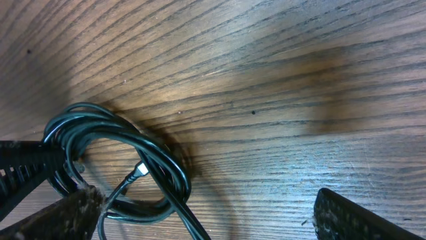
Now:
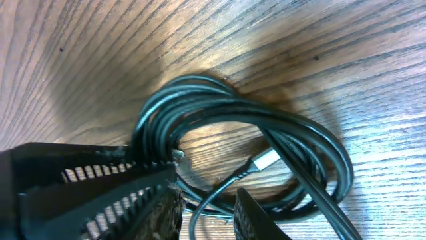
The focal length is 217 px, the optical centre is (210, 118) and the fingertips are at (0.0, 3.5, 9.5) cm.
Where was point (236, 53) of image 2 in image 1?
[191, 94]
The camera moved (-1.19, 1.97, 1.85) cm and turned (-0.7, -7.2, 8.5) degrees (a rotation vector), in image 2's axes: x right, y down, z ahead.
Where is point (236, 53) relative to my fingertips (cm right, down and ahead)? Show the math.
Same point in image 1: (191, 94)
Lens distortion: small
Without the rotation = (191, 94) rotated by (0.7, 7.2, -8.5) degrees = (215, 92)
Parallax in y = 92 - 53 = 39 px
Pixels from centre = 92 - 118 = -26 px
Depth = (focal length * move down - pixels from centre * move ahead) / parallax = (217 * 1.97 - (-26) * 1.85) / 39 = (427.49 - (-48.1)) / 39 = 475.59 / 39 = 12.2 cm
Right of the camera = (x - centre x) * depth / focal length = (236 - 210) * 12.2 / 217 = 1.5 cm
Down from the camera = (y - centre y) * depth / focal length = (53 - 118) * 12.2 / 217 = -3.7 cm
From the fingertips = (right, down, depth) - fingertips = (1.5, -3.7, 12.2) - (0.0, 3.5, 9.5) = (1.5, -7.2, 2.7) cm
Between the fingers? no
